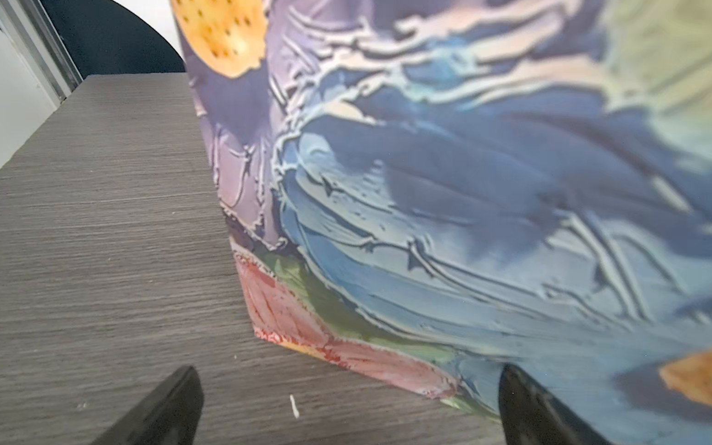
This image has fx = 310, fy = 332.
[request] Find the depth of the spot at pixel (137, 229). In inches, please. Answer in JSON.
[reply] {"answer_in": 8.6}
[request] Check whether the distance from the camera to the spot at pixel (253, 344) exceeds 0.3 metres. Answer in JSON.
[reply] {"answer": false}
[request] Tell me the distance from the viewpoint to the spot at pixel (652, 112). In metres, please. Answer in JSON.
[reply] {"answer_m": 0.057}
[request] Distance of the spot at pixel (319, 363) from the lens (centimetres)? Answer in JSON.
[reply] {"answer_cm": 16.7}
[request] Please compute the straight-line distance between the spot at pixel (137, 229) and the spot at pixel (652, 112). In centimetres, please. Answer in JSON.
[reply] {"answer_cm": 26.7}
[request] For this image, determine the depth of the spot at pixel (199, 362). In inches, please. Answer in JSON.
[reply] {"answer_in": 6.4}
